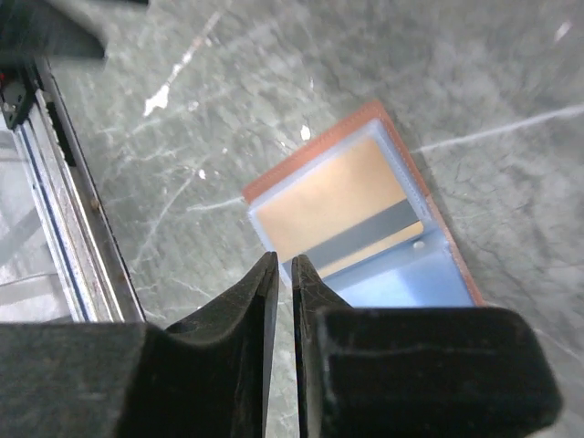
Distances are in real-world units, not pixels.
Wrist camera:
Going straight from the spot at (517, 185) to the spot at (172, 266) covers 9.9 inches.
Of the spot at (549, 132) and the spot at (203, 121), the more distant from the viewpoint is the spot at (203, 121).
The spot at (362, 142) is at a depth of 7.5 inches.
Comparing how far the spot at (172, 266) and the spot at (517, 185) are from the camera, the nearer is the spot at (517, 185).
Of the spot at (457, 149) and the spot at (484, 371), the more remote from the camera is the spot at (457, 149).
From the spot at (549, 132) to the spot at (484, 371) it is 6.4 inches.
